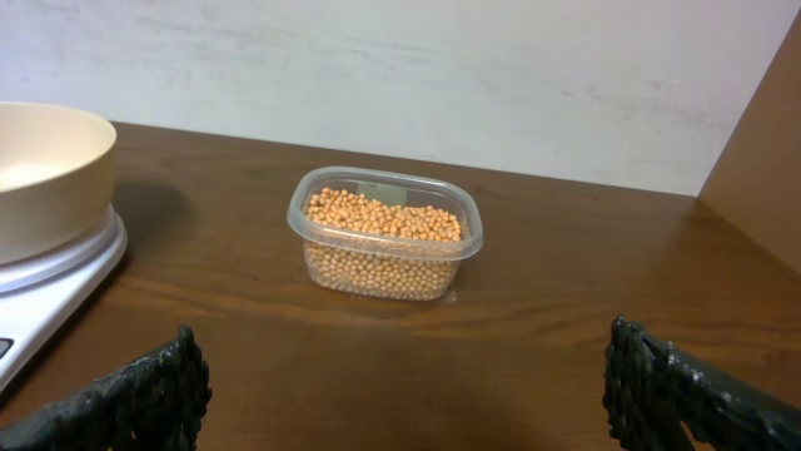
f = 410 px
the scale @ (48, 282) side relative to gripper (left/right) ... left
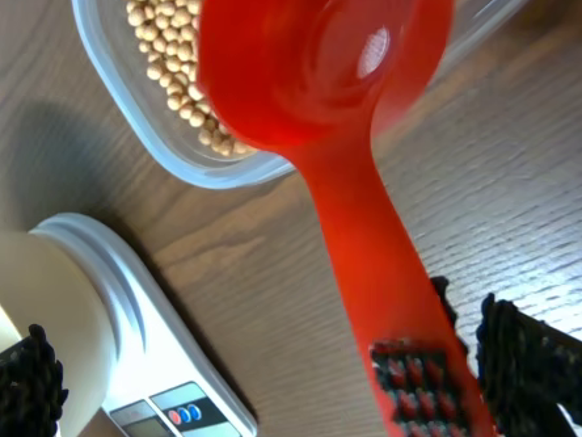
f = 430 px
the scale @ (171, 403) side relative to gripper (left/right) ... left
